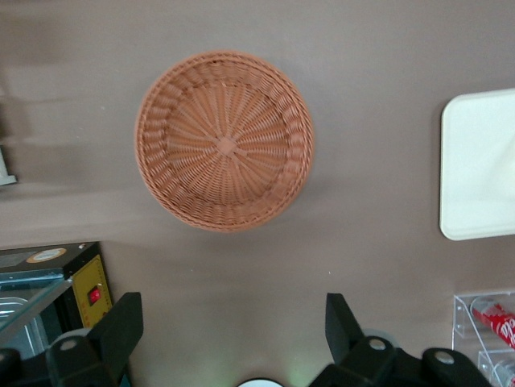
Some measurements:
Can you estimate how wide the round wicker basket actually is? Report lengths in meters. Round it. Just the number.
0.29
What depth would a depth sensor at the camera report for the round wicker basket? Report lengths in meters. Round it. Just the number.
0.55
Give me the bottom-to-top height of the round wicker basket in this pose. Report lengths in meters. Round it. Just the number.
0.06
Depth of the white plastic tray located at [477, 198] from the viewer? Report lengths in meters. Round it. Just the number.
0.59
